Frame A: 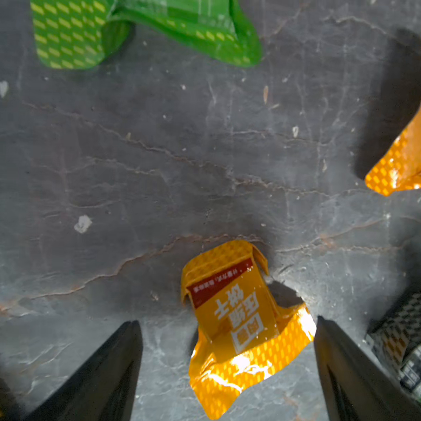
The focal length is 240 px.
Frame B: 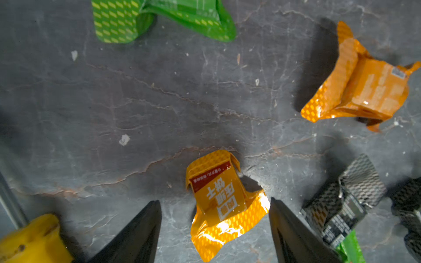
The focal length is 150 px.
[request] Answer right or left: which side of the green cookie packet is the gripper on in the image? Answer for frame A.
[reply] Right.
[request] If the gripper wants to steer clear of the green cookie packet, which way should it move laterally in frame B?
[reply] Right.
